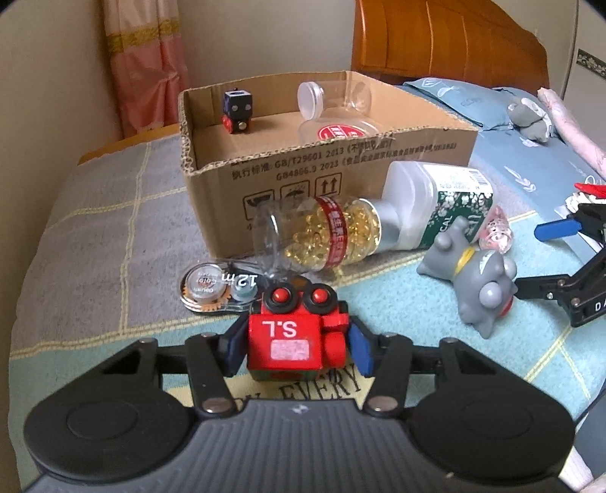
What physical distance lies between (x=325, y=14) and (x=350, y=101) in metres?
0.923

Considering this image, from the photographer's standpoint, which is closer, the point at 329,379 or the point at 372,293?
the point at 329,379

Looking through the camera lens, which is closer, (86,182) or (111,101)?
(86,182)

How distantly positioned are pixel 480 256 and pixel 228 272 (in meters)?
0.166

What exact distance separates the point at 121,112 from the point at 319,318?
923 mm

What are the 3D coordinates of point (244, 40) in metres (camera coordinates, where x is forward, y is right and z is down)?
(0.872, -0.219, -0.851)

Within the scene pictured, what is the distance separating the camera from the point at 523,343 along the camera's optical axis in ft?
0.493

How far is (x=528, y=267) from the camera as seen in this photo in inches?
7.81

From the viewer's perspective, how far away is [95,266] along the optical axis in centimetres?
18.9

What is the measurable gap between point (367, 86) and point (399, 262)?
0.912 feet

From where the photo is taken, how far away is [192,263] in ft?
0.635

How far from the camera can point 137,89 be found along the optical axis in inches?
24.58

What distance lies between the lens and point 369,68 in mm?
930

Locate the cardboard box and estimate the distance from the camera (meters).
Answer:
(330,178), 0.181 meters

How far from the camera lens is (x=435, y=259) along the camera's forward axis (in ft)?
0.566

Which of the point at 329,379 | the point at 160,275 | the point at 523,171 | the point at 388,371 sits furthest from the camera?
the point at 523,171

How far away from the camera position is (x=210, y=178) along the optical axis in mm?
145

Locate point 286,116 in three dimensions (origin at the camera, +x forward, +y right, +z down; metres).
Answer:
(0.364, -0.018, -0.195)
